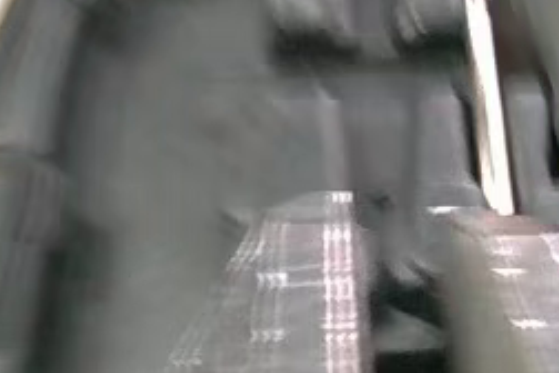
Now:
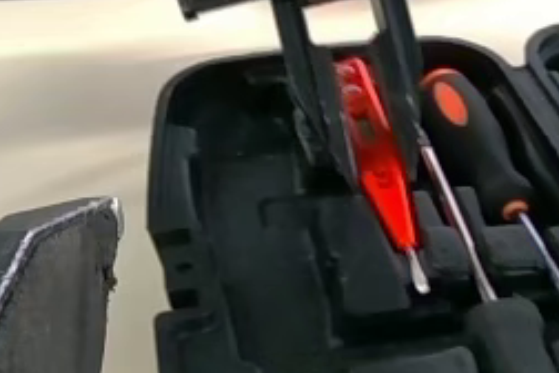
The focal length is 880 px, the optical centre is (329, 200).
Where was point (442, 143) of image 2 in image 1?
[512, 4]
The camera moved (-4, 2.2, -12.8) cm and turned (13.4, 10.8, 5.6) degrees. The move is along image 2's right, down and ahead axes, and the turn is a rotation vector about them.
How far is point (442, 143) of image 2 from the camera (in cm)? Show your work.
Match in image 1: (512, 4)
Lens distortion: small
Without the rotation = (512, 4) rotated by (-13.4, -10.8, -5.6) degrees = (332, 207)
Parallax in x = 332 - 442 = -110 px
Pixels from centre = 332 - 329 = 3 px
Depth = (focal length · move right - pixels from centre · move ahead) / parallax = (880 · (-4) - 3 · (-12.8)) / (-110) = (-3520 - (-38.4)) / (-110) = -3481.6 / (-110) = 31.7 cm
